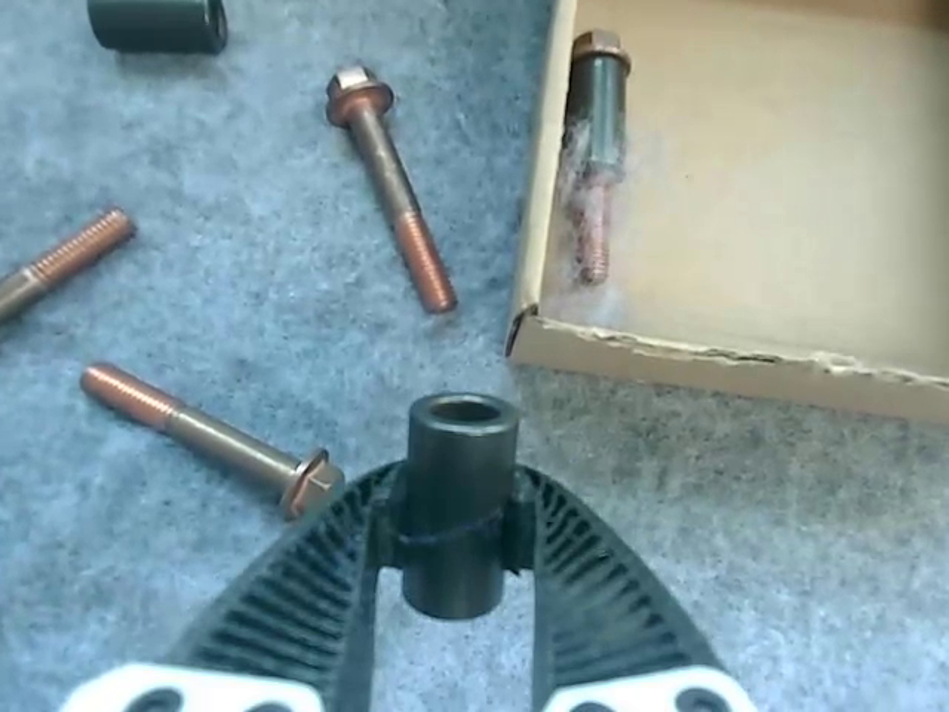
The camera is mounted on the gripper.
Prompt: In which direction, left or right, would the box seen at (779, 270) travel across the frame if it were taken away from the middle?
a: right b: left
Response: a: right

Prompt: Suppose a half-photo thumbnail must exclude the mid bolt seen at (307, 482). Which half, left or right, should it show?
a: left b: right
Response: b: right

